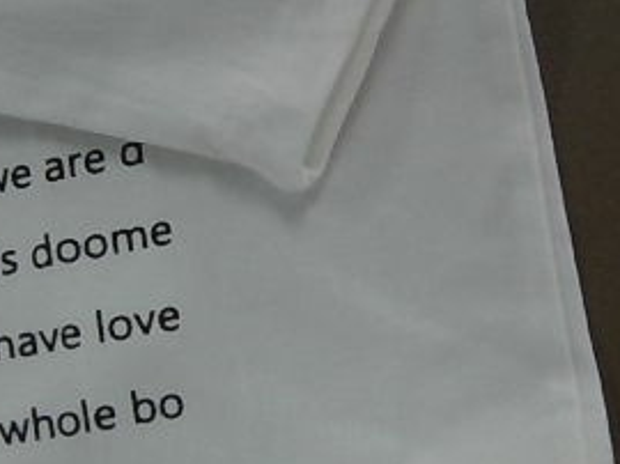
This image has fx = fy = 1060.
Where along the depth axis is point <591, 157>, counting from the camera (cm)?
about 26.5 centimetres
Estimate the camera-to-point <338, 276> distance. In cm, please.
about 27.2 centimetres
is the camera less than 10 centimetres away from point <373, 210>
no
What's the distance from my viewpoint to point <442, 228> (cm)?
about 26.8 centimetres
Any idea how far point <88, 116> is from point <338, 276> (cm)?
about 7.9 centimetres
